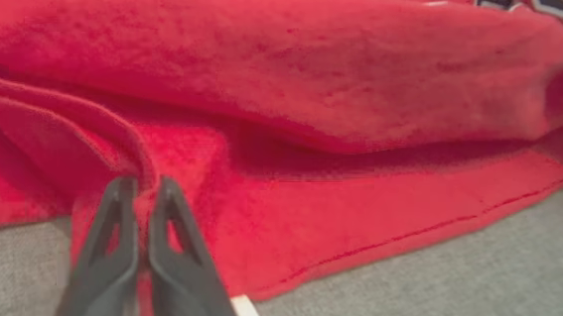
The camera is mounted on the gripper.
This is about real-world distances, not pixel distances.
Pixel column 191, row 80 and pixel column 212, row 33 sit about 0.5 inches from each other.
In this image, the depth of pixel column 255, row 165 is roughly 5.7 inches.
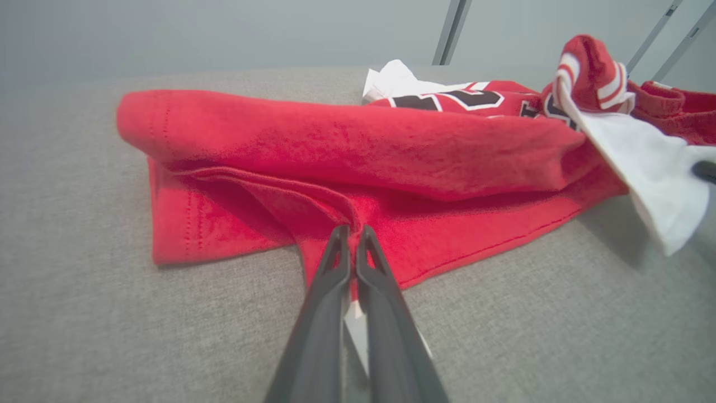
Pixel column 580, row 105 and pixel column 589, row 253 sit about 3.6 inches from each other.
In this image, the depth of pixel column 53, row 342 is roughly 3.6 inches.
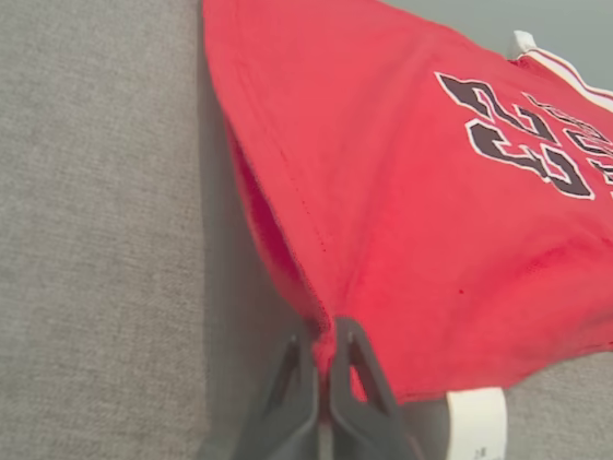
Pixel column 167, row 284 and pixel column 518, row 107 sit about 8.7 inches from each other.
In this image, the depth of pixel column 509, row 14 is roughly 26.3 inches.
